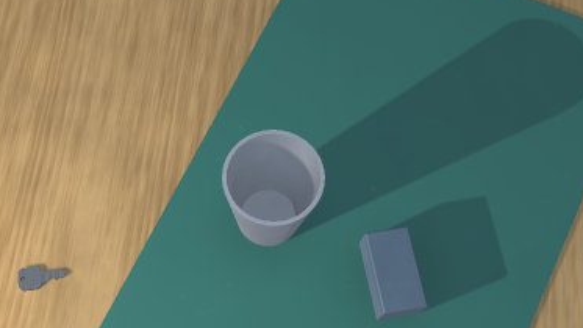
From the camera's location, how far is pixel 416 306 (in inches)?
21.19

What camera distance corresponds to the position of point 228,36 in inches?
25.55

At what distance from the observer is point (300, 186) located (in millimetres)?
556

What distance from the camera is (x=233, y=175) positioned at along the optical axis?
1.730 feet

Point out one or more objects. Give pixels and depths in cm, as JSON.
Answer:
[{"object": "cup", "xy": [272, 185], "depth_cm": 58.4}, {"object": "block", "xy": [393, 274], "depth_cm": 54.6}]

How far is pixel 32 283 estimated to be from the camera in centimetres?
55.1

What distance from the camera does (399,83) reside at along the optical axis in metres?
0.639

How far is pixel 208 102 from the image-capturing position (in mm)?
624

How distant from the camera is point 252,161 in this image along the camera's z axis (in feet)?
1.777
